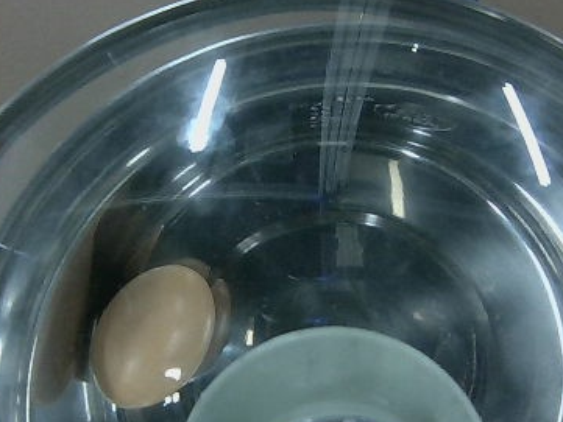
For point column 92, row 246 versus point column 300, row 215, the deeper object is point column 300, row 215.
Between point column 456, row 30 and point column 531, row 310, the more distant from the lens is point column 531, row 310.
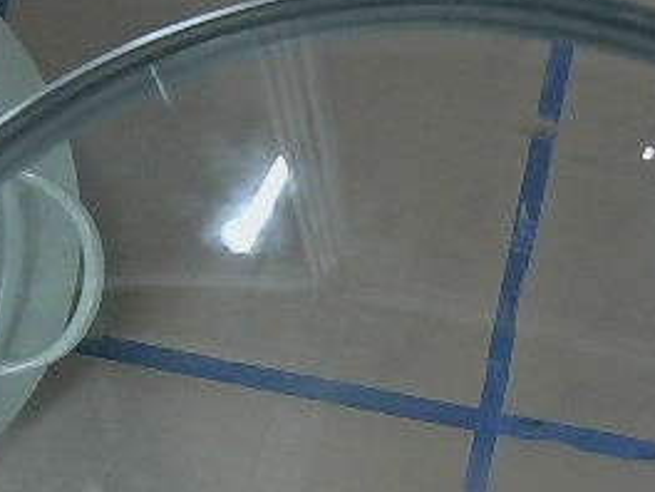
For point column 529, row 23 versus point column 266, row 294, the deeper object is point column 266, row 294.
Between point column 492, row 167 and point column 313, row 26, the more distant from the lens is point column 492, row 167.
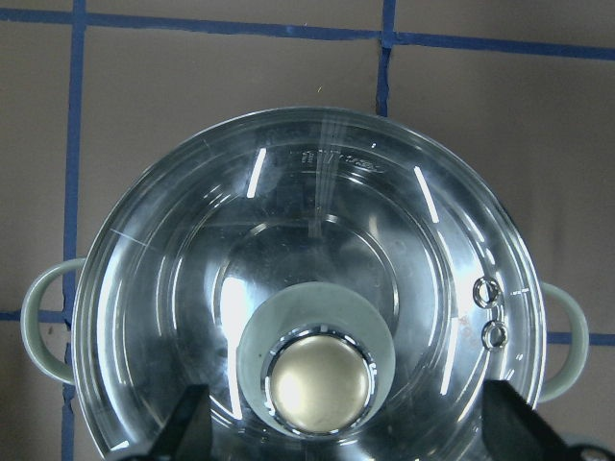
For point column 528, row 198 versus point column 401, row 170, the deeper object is point column 528, row 198.
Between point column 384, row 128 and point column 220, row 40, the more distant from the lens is point column 220, row 40.
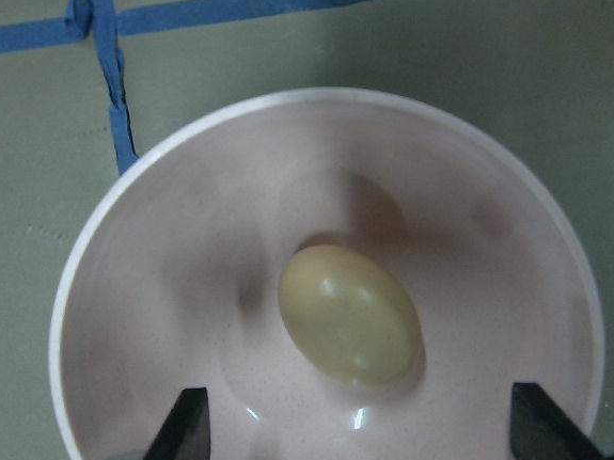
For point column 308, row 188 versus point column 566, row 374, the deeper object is point column 308, row 188.
